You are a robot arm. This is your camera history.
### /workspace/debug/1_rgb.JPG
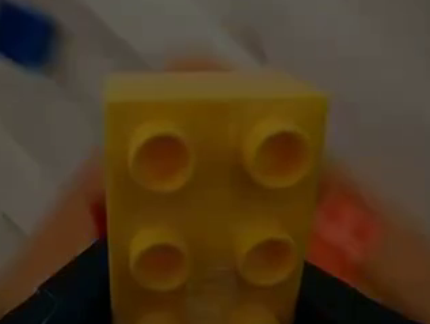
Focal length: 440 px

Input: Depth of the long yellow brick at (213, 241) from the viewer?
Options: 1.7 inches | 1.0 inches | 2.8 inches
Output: 2.8 inches
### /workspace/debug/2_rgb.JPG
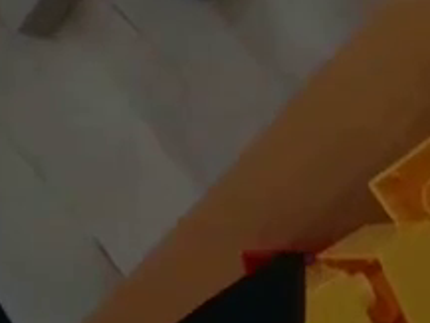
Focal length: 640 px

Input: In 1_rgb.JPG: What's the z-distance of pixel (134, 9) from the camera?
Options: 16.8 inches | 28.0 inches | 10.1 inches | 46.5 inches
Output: 10.1 inches
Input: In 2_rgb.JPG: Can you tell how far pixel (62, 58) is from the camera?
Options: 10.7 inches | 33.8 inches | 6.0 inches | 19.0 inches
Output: 10.7 inches
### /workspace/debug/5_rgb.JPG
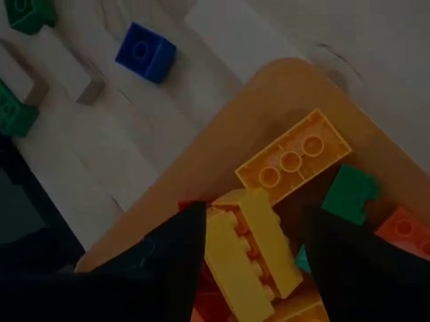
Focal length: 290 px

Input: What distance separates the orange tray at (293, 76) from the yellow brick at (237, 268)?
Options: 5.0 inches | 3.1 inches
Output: 5.0 inches
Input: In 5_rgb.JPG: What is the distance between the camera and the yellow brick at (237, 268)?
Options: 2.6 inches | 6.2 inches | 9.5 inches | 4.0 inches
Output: 6.2 inches
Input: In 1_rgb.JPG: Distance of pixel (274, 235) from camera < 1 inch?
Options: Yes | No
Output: No
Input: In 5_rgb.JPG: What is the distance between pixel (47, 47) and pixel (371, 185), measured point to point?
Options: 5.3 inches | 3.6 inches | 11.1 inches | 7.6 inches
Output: 11.1 inches
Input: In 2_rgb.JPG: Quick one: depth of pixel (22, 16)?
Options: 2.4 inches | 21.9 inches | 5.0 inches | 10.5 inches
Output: 10.5 inches
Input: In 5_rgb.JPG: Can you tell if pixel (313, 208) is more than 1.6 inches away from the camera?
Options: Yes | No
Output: Yes
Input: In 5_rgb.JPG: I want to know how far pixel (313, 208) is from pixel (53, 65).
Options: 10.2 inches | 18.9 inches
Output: 10.2 inches
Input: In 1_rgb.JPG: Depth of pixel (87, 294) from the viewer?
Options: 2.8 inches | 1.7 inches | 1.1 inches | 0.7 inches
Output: 2.8 inches
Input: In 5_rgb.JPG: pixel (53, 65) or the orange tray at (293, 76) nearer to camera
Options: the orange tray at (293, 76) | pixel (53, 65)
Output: the orange tray at (293, 76)
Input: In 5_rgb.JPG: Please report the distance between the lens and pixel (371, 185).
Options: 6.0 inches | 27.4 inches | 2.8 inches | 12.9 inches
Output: 6.0 inches
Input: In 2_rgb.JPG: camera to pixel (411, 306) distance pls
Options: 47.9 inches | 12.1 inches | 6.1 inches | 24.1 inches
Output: 6.1 inches
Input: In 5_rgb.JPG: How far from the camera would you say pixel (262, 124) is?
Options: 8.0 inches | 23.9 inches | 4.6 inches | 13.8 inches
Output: 8.0 inches
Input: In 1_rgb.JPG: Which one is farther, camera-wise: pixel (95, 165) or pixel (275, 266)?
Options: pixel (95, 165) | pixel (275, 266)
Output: pixel (95, 165)
